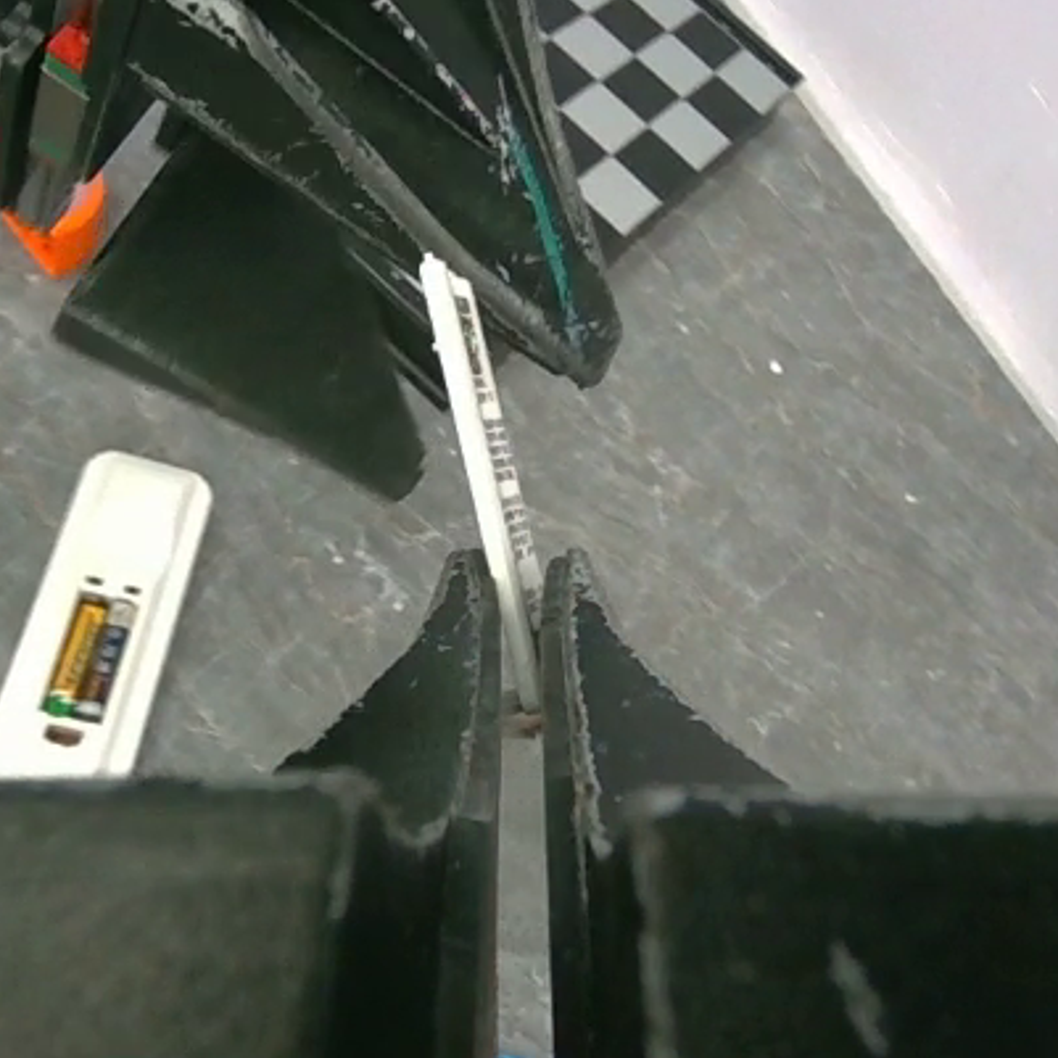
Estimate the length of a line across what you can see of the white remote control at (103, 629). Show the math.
Physical size ≈ 5.0 cm
Edges: (33, 605), (168, 651)
Apparent size = √((168 − 33)² + (651 − 605)²) = 143 px
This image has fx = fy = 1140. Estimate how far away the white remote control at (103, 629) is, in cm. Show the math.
Distance from the camera = focal length × physical size ÷ apparent size = 1140 × 5.0 ÷ 143 = 39.9 cm
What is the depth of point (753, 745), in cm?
49.8
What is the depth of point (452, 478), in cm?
50.5
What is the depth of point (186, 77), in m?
0.150
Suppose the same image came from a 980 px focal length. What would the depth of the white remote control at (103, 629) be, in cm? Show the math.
Distance from the camera = focal length × physical size ÷ apparent size = 980 × 5.0 ÷ 143 = 34.3 cm
